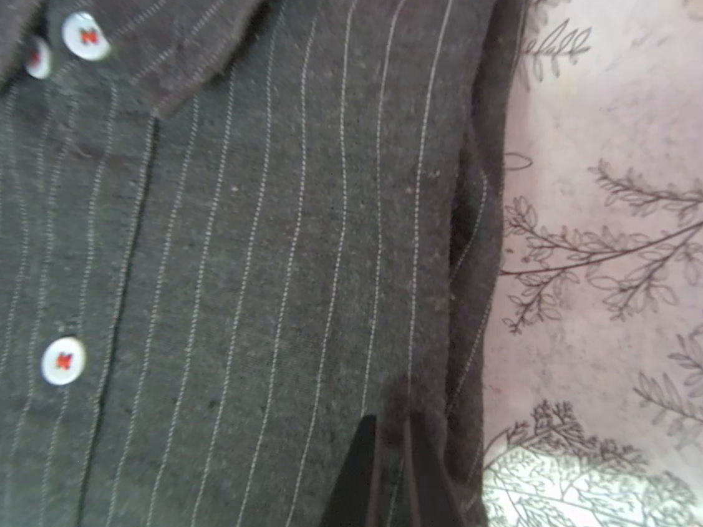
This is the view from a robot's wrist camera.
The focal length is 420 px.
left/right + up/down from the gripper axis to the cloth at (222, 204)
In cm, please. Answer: 4.6cm to the left, then 3.5cm up
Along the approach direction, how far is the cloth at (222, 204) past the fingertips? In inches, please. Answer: 1.7in
